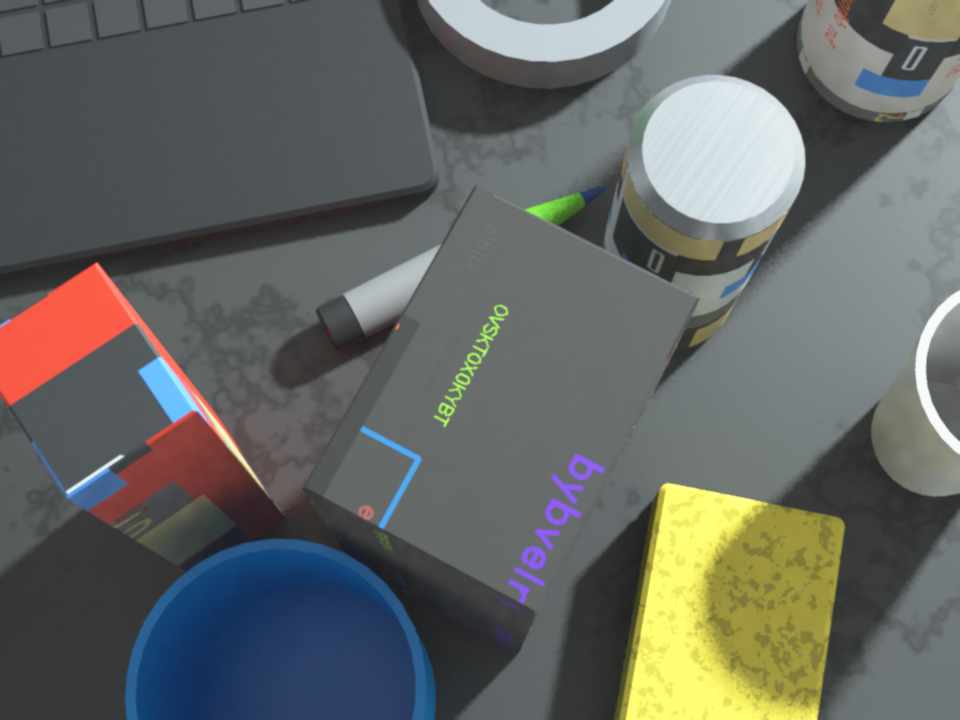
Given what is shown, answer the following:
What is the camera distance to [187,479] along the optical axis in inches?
16.61

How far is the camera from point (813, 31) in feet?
1.859

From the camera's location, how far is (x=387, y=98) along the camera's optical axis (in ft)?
1.898

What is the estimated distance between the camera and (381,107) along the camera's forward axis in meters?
0.577

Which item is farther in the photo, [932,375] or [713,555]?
[932,375]

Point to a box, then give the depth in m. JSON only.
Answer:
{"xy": [496, 415], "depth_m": 0.392}

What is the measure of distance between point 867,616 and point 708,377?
104 millimetres

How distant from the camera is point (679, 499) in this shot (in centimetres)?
52.0

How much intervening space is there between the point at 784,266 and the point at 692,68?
8.9 centimetres

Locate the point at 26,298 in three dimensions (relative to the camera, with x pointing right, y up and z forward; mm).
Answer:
(-173, 23, 570)

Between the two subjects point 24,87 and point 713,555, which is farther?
point 24,87

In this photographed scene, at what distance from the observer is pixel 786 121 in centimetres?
44.5

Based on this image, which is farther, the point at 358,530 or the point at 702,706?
the point at 702,706

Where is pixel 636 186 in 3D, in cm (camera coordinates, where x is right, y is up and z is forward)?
(4.6, 5.1, 44.3)

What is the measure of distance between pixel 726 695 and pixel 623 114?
228 millimetres

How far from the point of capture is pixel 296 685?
530mm

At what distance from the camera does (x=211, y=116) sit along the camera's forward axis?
57.6 centimetres

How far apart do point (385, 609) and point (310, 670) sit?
0.112ft
